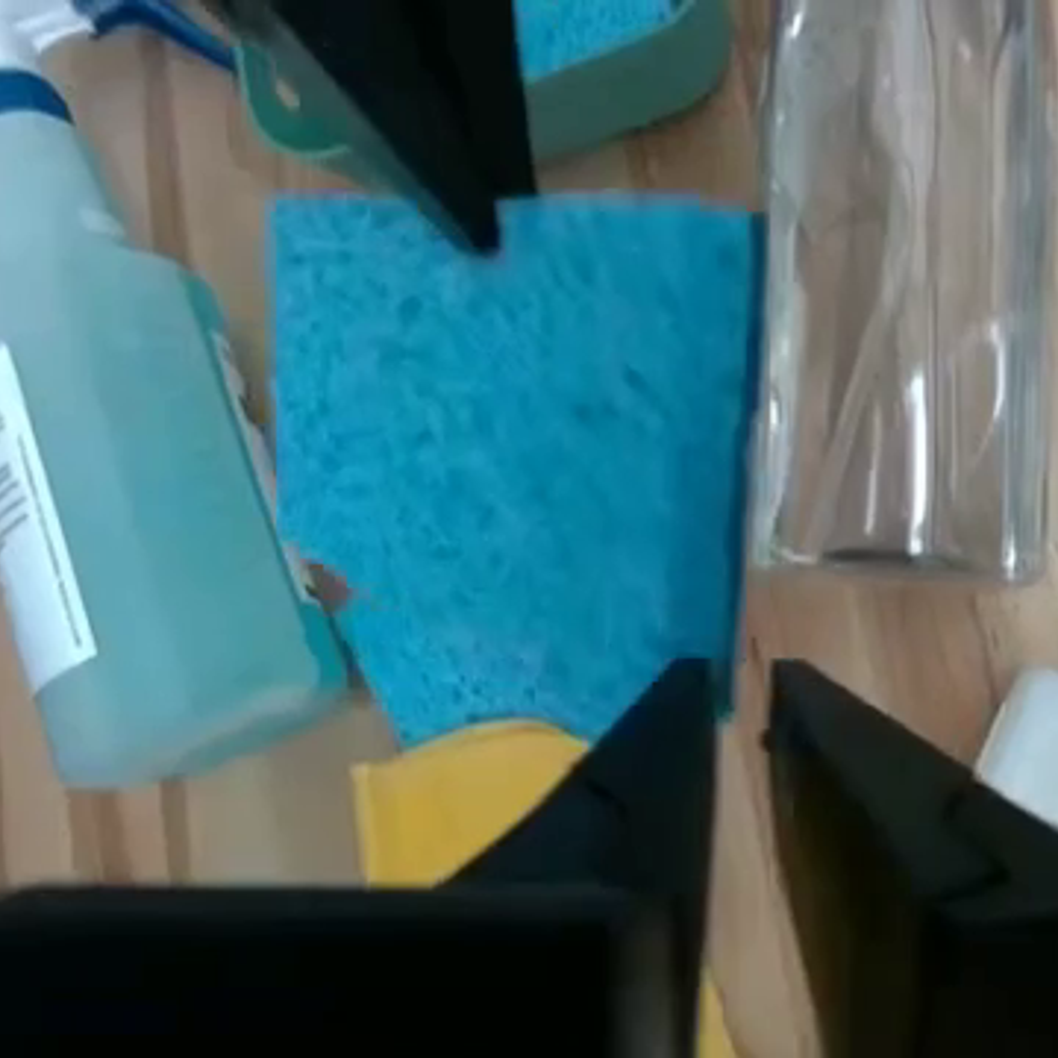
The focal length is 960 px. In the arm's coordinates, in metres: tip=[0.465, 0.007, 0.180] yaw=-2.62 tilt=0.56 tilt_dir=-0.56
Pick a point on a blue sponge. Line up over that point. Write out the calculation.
Blue sponge: at (512, 392)
Going straight down, the gripper lands at: (861, 673)
Gap right in the image ≈ -0.030 m
Gap up in the image ≈ 0.038 m
Image right, in the arm's axes = (cos(yaw), sin(yaw)) = (cos(-2.62), sin(-2.62)) = (-0.867, -0.498)
Image up, in the arm's axes = (-sin(yaw), cos(yaw)) = (0.498, -0.867)
Move = gap right × image right + gap up × image up = -0.030 × (-0.867, -0.498) + 0.038 × (0.498, -0.867) = (0.045, -0.018) m
Target = tip + move = (0.465, 0.007) + (0.045, -0.018) = (0.510, -0.011) m
Length of the move = √(0.045² + (-0.018)²) = 0.048 m
Lined up before moving (within 0.02 m)? 0.048 ≥ 0.02, so no
